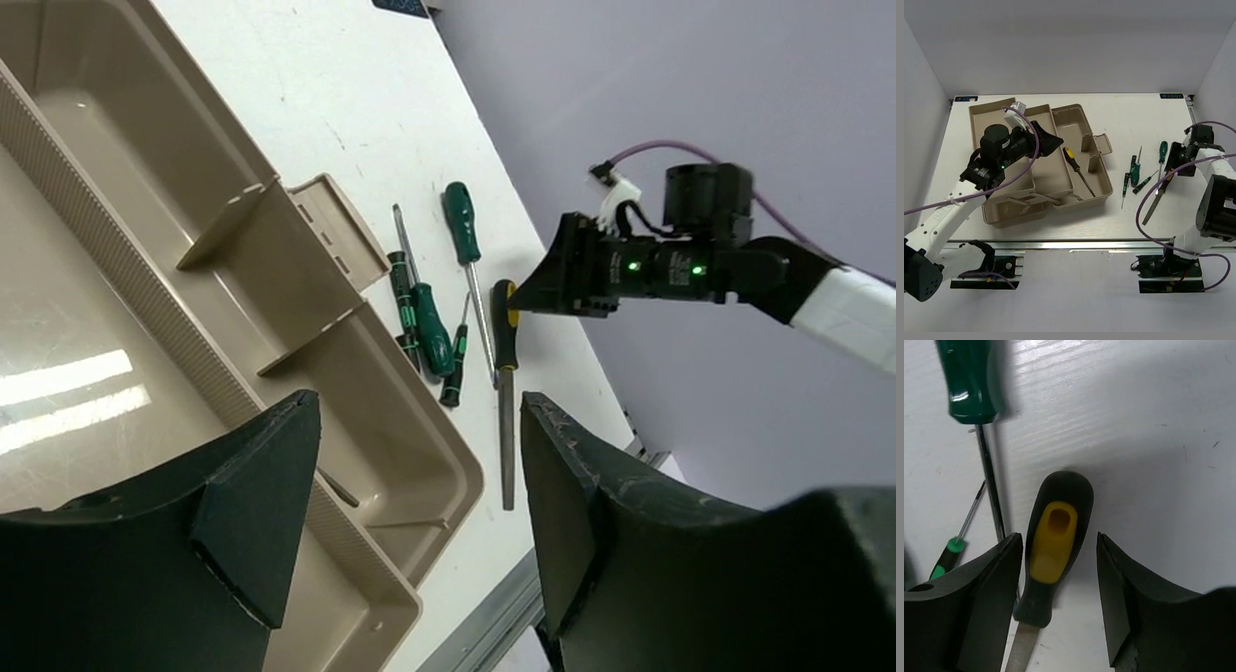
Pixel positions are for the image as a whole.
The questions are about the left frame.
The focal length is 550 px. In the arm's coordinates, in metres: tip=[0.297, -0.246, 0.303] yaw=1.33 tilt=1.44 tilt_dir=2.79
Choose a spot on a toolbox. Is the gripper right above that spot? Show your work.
Toolbox: at (127, 184)
Spot straight below the gripper: (130, 535)
Offset right in the image ≈ -0.070 m
Offset up in the image ≈ 0.243 m
Image right, in the arm's axes = (cos(yaw), sin(yaw)) = (cos(1.33), sin(1.33)) = (0.238, 0.971)
Image up, in the arm's axes = (-sin(yaw), cos(yaw)) = (-0.971, 0.238)
Move = offset right · image right + offset up · image up = -0.070 · (0.238, 0.971) + 0.243 · (-0.971, 0.238) = (-0.253, -0.010) m
Goal = tip + move = (0.297, -0.246) + (-0.253, -0.010) = (0.044, -0.256) m
Length of the move = √((-0.253)² + (-0.010)²) = 0.253 m
Lined up (within 0.02 m)? 0.253 ≥ 0.02, so no
